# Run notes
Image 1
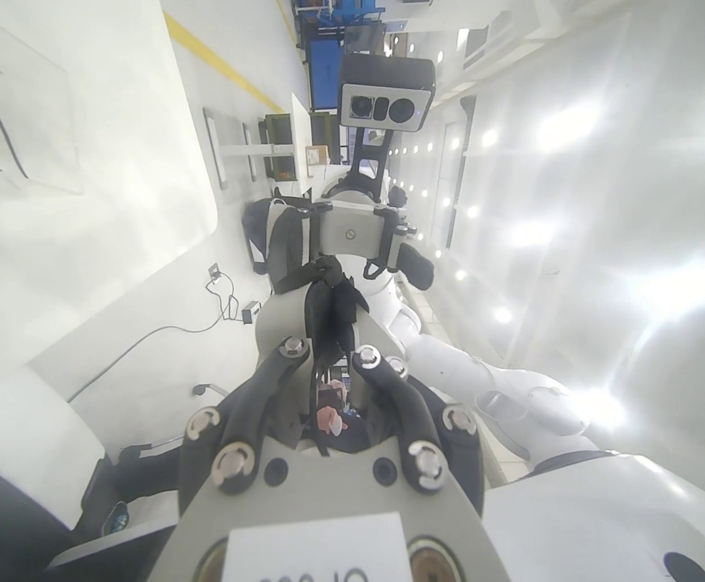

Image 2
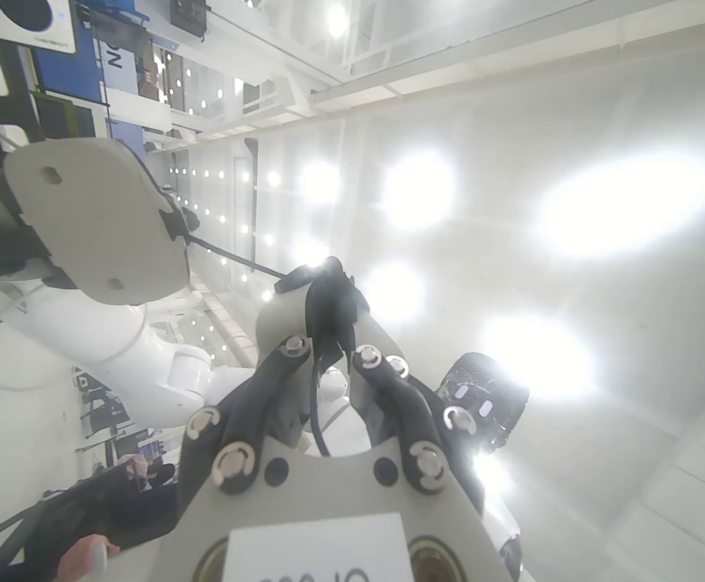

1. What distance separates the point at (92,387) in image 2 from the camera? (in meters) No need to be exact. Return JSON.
{"answer_m": 3.8}
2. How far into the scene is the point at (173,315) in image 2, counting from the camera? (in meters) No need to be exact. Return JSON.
{"answer_m": 6.1}
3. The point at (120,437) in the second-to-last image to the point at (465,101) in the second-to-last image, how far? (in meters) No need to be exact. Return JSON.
{"answer_m": 7.5}
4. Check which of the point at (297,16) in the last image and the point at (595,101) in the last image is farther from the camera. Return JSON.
{"answer": "point at (297,16) in the last image"}
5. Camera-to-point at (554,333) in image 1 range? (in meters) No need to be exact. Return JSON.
{"answer_m": 4.4}
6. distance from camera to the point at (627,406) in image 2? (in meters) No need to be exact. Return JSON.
{"answer_m": 3.0}
